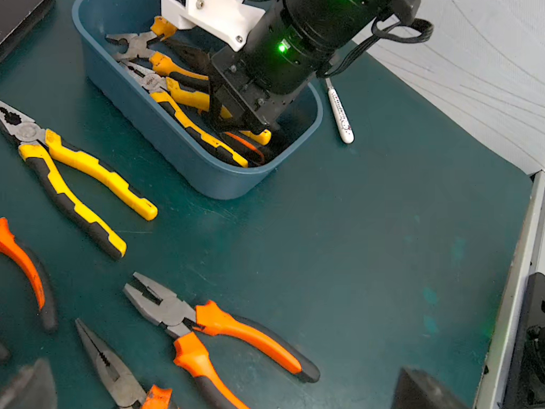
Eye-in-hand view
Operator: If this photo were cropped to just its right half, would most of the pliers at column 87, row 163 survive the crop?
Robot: No
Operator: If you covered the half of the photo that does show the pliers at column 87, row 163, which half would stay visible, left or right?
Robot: Right
